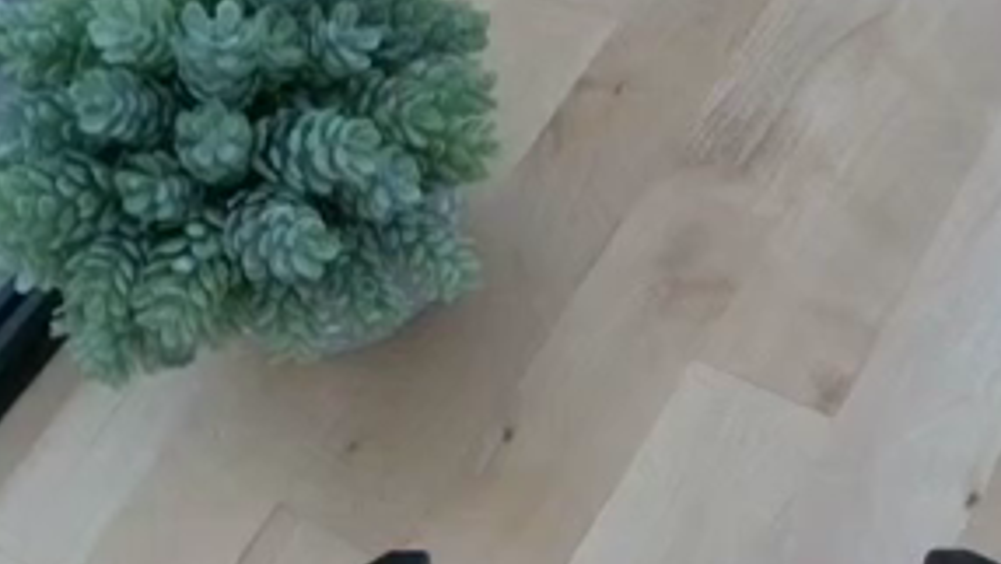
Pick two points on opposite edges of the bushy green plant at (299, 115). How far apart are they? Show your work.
True size ≈ 12.0 cm
Opposite edges: (5, 115), (491, 115)
Size in the image = 491 − 5 = 486 px
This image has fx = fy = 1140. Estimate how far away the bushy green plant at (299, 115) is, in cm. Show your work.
Depth = focal length × true size ÷ size in the image = 1140 × 12.0 ÷ 486 = 28.1 cm
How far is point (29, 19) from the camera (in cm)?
27.5
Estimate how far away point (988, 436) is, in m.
0.321
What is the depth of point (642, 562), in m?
0.324
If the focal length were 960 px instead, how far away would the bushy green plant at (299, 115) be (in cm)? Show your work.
Depth = focal length × true size ÷ size in the image = 960 × 12.0 ÷ 486 = 23.7 cm
